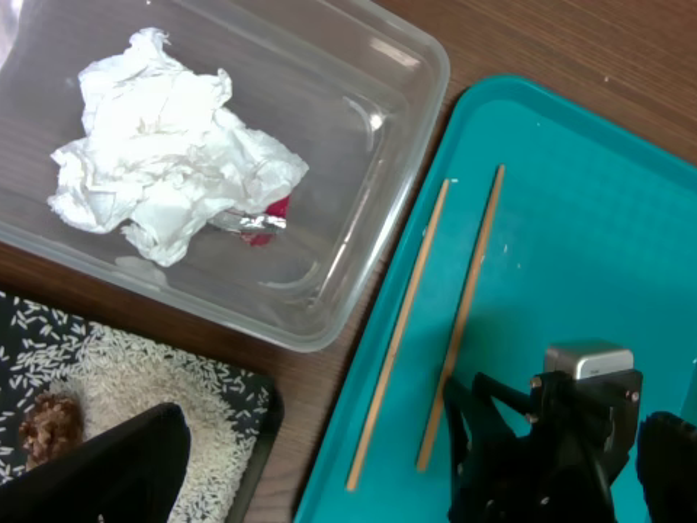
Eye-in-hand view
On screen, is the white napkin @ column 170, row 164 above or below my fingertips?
above
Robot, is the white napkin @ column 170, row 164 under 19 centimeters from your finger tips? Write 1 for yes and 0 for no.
0
